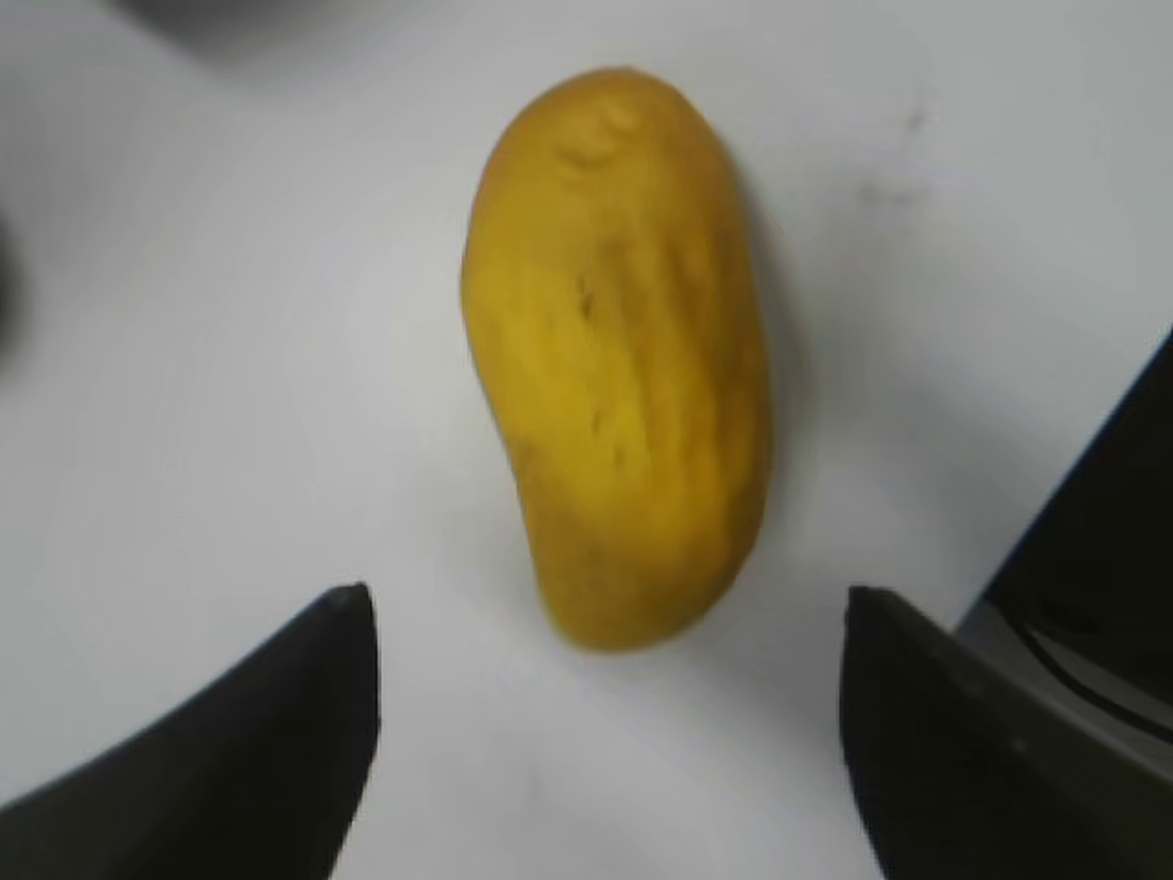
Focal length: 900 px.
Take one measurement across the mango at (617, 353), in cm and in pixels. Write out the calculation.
True size: about 11.0 cm
Edges: (576, 77), (661, 641)
Size in pixels = sqrt((661 - 576)^2 + (641 - 77)^2) = 570 px
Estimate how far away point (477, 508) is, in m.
0.214
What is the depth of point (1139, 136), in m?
0.197
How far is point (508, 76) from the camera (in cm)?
20.7
